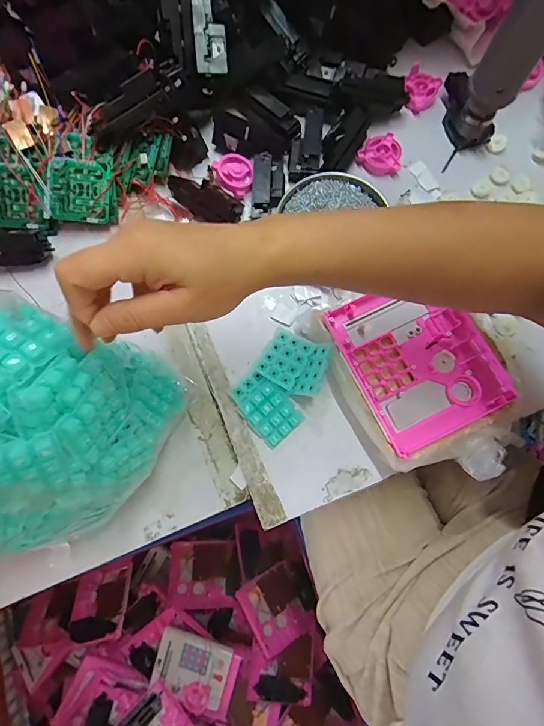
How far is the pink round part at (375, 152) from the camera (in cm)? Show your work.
Edges: (356, 154), (402, 154)
True size ≈ 5.9 cm
Size in pixels = 402 - 356 = 46 px
Focal length ≈ 380 px
Distance = focal length * true size / size in pixels = 380 * 5.9 / 46 = 48.7 cm
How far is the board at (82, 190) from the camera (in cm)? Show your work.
Edges: (79, 159), (79, 223)
True size ≈ 7.7 cm
Size in pixels = 223 - 159 = 64 px
Distance = focal length * true size / size in pixels = 380 * 7.7 / 64 = 45.7 cm
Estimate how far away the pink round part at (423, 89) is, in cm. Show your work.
Edges: (436, 76), (413, 114)
True size ≈ 5.9 cm
Size in pixels = sqrt((436 - 413)^2 + (114 - 76)^2) = 44 px
Distance = focal length * true size / size in pixels = 380 * 5.9 / 44 = 51.0 cm
